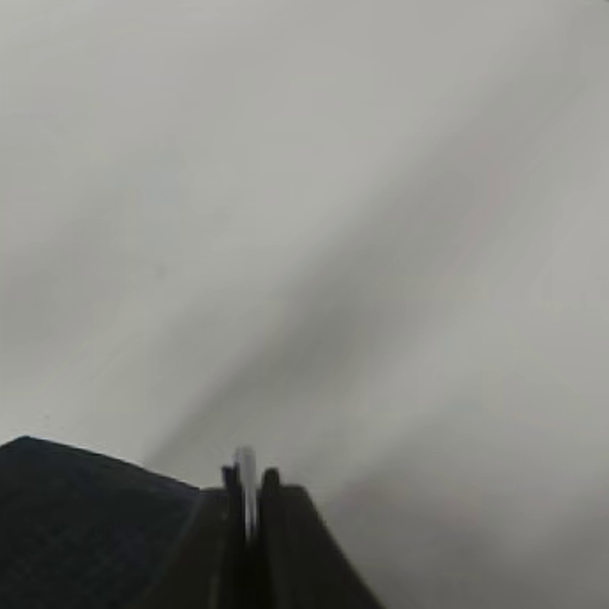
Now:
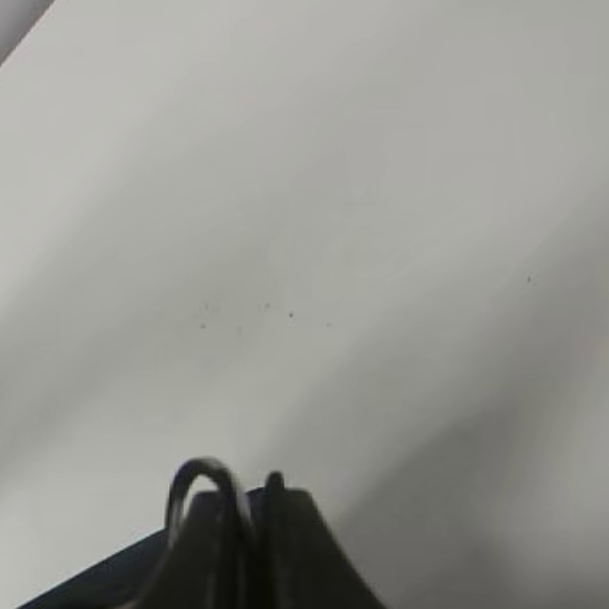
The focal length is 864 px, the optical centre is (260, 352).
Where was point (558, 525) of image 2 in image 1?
[448, 475]
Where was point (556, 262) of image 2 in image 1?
[452, 233]
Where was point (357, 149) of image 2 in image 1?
[257, 106]
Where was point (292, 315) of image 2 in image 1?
[186, 265]
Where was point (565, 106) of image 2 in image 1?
[463, 89]
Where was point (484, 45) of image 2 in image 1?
[387, 21]
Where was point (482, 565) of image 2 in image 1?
[375, 512]
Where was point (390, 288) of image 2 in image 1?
[290, 246]
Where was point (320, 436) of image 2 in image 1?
[214, 386]
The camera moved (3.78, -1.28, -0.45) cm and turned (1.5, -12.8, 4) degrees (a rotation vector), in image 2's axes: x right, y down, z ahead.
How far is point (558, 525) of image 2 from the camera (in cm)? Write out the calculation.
Same point in image 1: (448, 475)
Lens distortion: small
Without the rotation = (448, 475) rotated by (-1.5, 12.8, -4) degrees = (675, 487)
Parallax in x = 675 − 558 = 117 px
Pixels from centre = 675 − 260 = 415 px
Depth = (focal length × move right − pixels from centre × move ahead) ÷ parallax = (864 × 3.78 − 415 × (-0.45)) ÷ 117 = (3265.92 − (-186.75)) ÷ 117 = 3452.67 ÷ 117 = 29.5 cm
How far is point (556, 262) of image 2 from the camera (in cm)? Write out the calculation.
Same point in image 1: (452, 233)
Lens distortion: small
Without the rotation = (452, 233) rotated by (-1.5, 12.8, -4) degrees = (659, 226)
Parallax in x = 659 − 556 = 103 px
Pixels from centre = 659 − 260 = 399 px
Depth = (focal length × move right − pixels from centre × move ahead) ÷ parallax = (864 × 3.78 − 399 × (-0.45)) ÷ 103 = (3265.92 − (-179.55)) ÷ 103 = 3445.47 ÷ 103 = 33.5 cm
